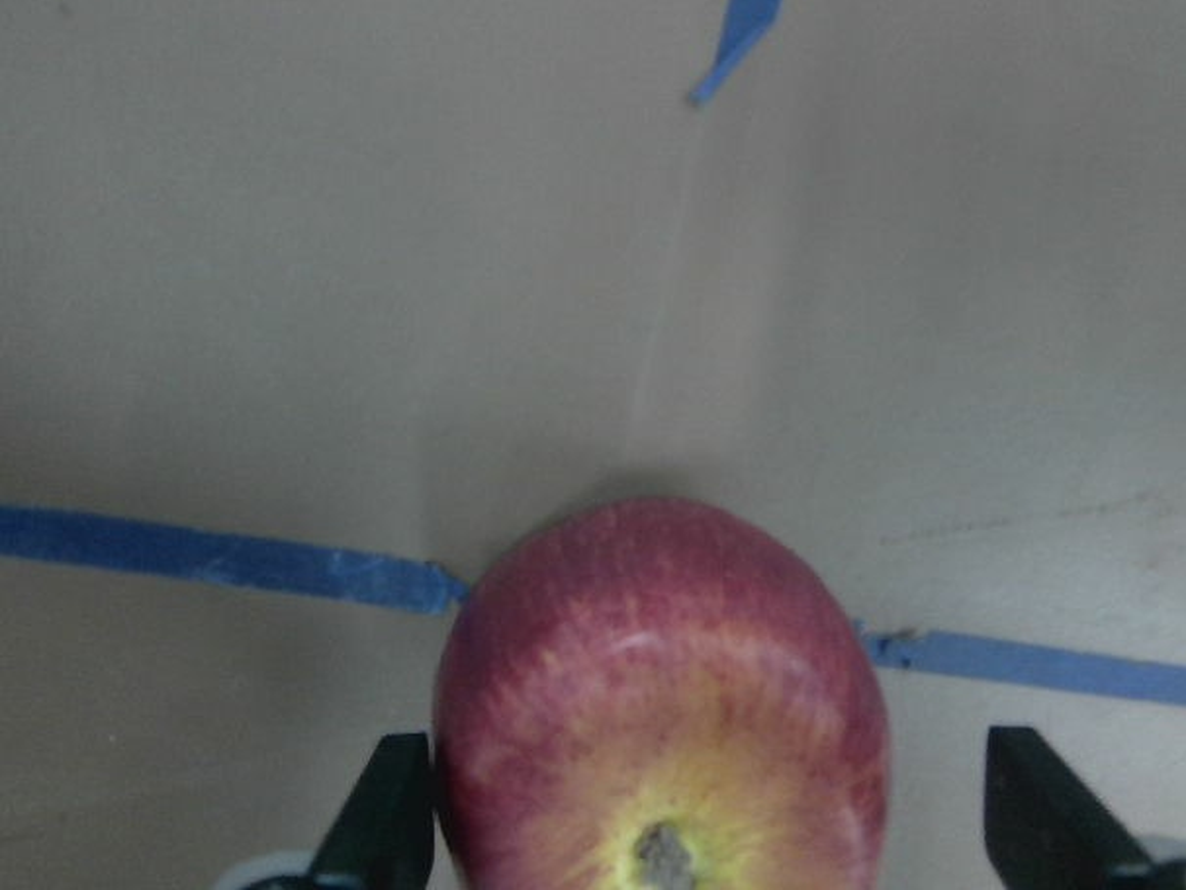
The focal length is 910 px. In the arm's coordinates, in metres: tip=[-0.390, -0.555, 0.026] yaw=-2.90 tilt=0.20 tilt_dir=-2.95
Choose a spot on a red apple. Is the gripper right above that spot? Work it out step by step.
Red apple: pixel (662, 718)
Where the gripper would land: (702, 749)
Error right in the picture ≈ -0.014 m
Error up in the picture ≈ 0.021 m
Picture right, in the arm's axes = (cos(yaw), sin(yaw)) = (cos(-2.90), sin(-2.90)) = (-0.971, -0.239)
Picture up, in the arm's axes = (-sin(yaw), cos(yaw)) = (0.239, -0.971)
Move = error right * picture right + error up * picture up = -0.014 * (-0.971, -0.239) + 0.021 * (0.239, -0.971) = (0.019, -0.017) m
Goal = tip + move = (-0.390, -0.555) + (0.019, -0.017) = (-0.371, -0.572) m
Length of the move = sqrt(0.019^2 + (-0.017)^2) = 0.025 m
Lined up (within 0.02 m)? 0.025 >= 0.02, so no
